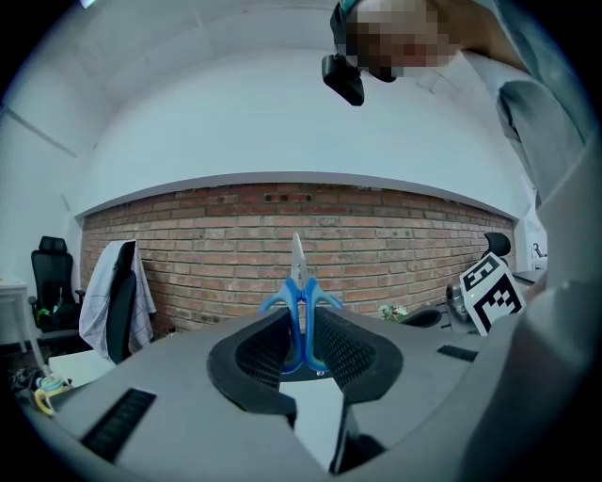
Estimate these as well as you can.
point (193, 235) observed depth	63.4 centimetres
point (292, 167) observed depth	54.0 centimetres
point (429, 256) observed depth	67.5 centimetres
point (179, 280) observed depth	59.8 centimetres
